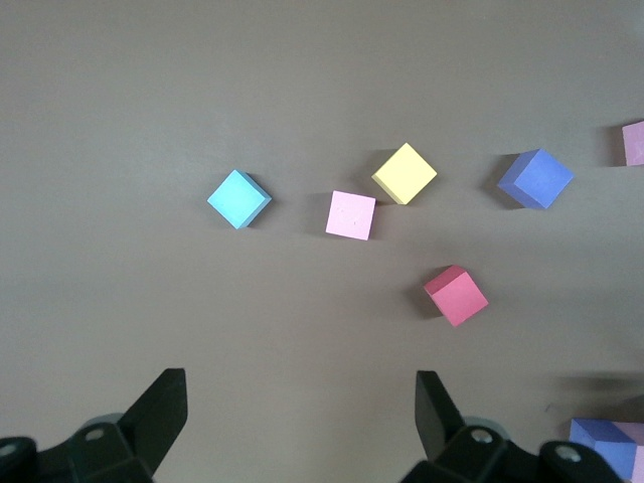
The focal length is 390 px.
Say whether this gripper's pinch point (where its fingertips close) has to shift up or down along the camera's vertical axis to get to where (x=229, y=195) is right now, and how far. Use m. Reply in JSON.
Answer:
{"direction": "up", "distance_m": 0.133}

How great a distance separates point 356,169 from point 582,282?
396mm

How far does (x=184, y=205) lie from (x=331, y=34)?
343mm

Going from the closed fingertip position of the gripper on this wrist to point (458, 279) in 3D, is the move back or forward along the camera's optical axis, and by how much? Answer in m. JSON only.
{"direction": "forward", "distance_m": 0.390}

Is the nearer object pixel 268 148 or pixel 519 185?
pixel 519 185

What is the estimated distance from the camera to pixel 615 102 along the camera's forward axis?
575mm

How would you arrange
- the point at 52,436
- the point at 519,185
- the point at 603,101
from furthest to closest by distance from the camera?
the point at 52,436, the point at 603,101, the point at 519,185

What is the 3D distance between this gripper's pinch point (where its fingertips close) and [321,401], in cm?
52.2

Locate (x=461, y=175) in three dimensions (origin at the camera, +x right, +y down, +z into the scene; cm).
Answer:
(20.8, -10.7, 59.5)

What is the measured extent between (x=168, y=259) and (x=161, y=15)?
0.37 meters

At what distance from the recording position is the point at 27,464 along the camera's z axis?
9.7cm

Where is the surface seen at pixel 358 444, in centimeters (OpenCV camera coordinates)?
(5.7, 33.5, 65.4)

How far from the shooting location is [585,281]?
60.8cm

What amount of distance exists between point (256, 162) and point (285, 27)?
0.20m

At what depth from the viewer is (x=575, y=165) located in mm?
588

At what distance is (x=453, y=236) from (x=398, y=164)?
156 mm

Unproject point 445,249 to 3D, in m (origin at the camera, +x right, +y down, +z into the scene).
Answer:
(0.188, 0.005, 0.609)

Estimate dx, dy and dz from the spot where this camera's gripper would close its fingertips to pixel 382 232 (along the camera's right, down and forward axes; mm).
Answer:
(100, -82, 445)

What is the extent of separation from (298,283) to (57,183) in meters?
0.41

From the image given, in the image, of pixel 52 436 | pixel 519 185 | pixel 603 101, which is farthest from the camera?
pixel 52 436

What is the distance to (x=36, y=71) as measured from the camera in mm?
596

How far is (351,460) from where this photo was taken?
658 mm

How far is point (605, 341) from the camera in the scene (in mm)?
618

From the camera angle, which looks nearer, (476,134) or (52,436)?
(476,134)

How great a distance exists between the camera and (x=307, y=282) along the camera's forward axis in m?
0.62

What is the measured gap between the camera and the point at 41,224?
0.62m
